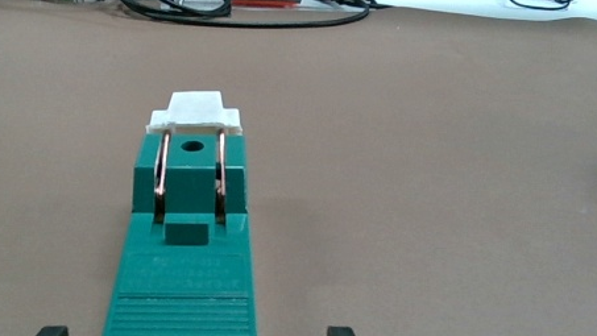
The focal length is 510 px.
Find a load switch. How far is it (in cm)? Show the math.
Pixel: (185, 289)
Endpoints: (119, 267), (252, 267)
Size in the image = 252 − 119 = 133 px
Physical size ≈ 4.2 cm
Distance from the camera = focal length × physical size ÷ size in the image = 510 × 4.2 ÷ 133 = 16.1 cm
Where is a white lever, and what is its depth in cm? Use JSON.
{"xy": [198, 110], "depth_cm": 21.9}
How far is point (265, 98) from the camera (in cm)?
36.5
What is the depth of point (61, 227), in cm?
22.9
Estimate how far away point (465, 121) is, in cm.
34.2
